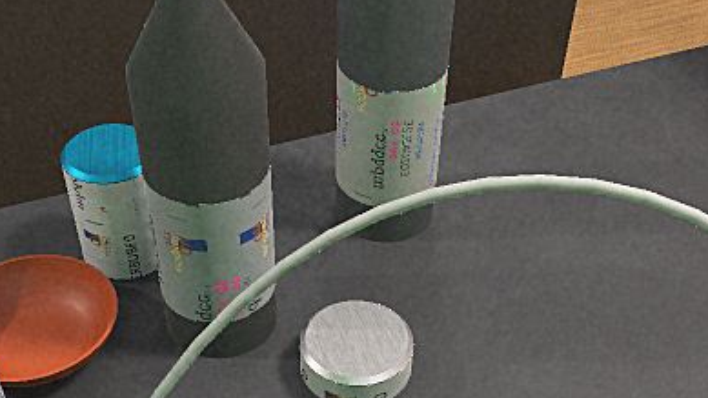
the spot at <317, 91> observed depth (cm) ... 135
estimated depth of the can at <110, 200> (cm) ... 76
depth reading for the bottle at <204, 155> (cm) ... 63
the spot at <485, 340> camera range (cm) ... 77
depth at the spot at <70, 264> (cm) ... 79
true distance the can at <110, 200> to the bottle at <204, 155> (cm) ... 16
